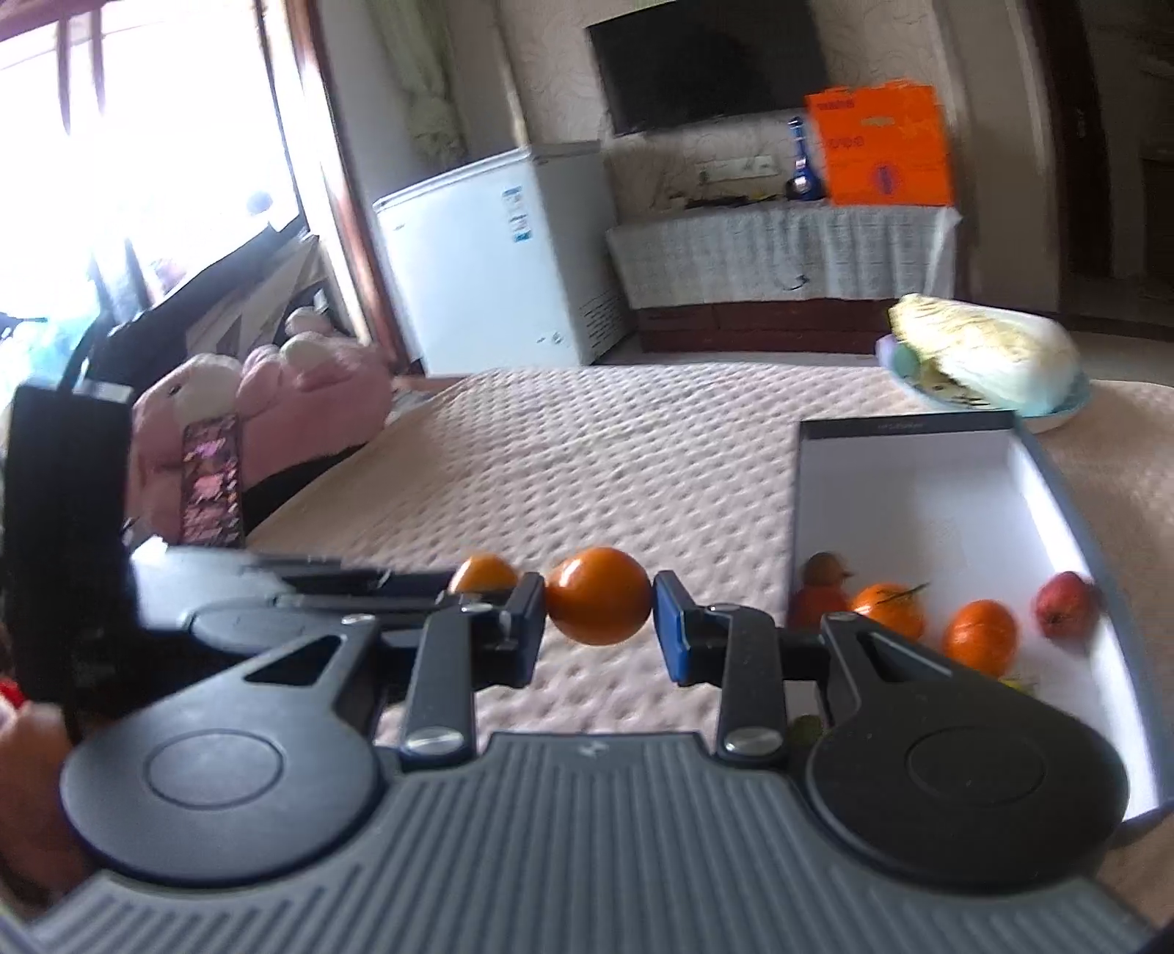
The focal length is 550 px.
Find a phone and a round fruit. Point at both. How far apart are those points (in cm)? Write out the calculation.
Phone: pixel (210, 518), depth ≈ 47.6 cm
Round fruit: pixel (596, 594), depth ≈ 13.7 cm
Offset in the image plane ≈ 41.6 cm
Depth offset = 47.6 − 13.7 = 33.9 cm
Distance = √(offset in the image plane² + depth offset²) = √(41.6² + 33.9²) = 53.7 cm
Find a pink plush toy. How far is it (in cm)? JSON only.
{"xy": [312, 398], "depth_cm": 56.0}
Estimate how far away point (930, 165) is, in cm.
123.4
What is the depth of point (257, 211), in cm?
115.0
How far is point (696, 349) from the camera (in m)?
1.998
